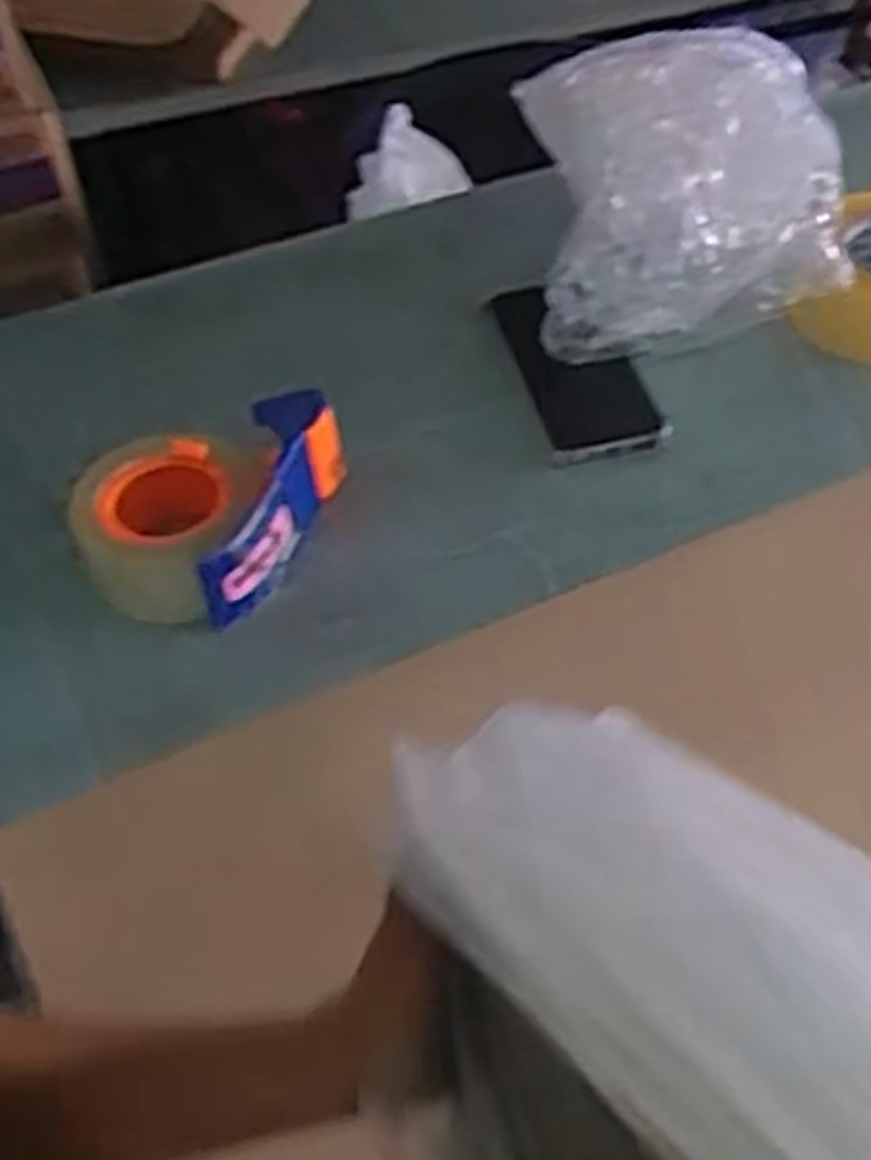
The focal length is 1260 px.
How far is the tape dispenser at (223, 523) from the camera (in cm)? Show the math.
Opposite edges: (80, 557), (347, 467)
Real span ≈ 17.1 cm
Span in pixels = sqrt((347 - 80)^2 + (557 - 467)^2) = 282 px
Distance from the camera = focal length * real span / span in pixels = 1260 * 17.1 / 282 = 76.4 cm
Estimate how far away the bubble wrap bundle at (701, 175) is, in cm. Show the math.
Opposite edges: (666, 30), (703, 342)
Real span ≈ 22.0 cm
Span in pixels = sqrt((703 - 666)^2 + (342 - 30)^2) = 314 px
Distance from the camera = focal length * real span / span in pixels = 1260 * 22.0 / 314 = 88.3 cm
